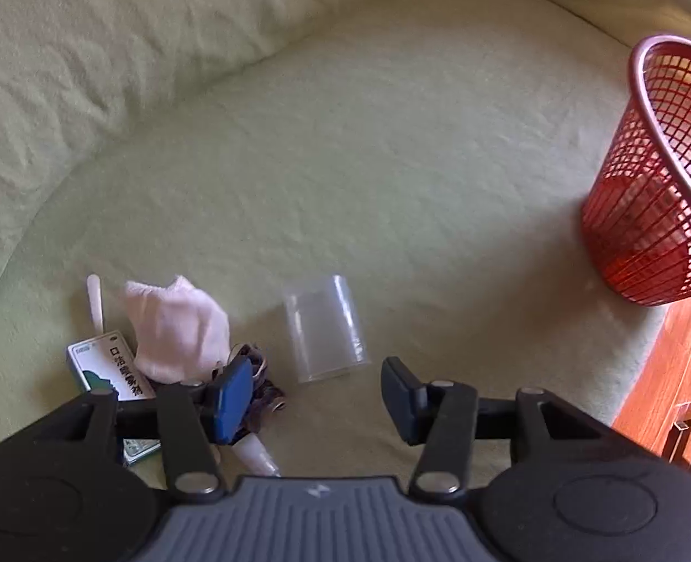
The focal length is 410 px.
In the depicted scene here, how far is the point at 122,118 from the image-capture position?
392 millimetres

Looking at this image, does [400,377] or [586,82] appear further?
[586,82]

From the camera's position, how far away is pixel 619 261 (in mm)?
304

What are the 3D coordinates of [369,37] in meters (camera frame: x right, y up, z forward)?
(0.034, 0.307, 0.456)

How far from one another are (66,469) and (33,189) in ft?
1.39

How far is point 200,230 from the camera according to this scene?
1.177ft

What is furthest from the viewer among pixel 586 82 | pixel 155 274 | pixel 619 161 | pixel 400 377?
pixel 586 82

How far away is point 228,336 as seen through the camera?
31.1 cm

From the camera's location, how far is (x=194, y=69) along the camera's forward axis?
16.26 inches

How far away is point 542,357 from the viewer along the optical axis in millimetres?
319

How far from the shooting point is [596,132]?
0.41 m

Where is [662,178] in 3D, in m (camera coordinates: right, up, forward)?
(0.219, 0.069, 0.214)

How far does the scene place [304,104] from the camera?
0.41 m

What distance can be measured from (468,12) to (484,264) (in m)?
0.41

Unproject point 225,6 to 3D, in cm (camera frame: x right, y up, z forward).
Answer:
(-13.5, 31.9, 38.6)

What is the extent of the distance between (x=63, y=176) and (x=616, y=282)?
1.909 feet

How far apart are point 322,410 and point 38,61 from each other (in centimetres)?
39.4

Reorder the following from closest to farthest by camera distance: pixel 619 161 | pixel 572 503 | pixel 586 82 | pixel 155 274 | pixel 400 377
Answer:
pixel 572 503, pixel 400 377, pixel 619 161, pixel 155 274, pixel 586 82

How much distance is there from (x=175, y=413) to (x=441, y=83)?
453 mm

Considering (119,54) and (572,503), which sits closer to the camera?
(572,503)

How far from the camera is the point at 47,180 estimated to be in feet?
1.16

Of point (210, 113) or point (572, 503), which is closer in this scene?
point (572, 503)

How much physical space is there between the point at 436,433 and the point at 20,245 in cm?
49.4
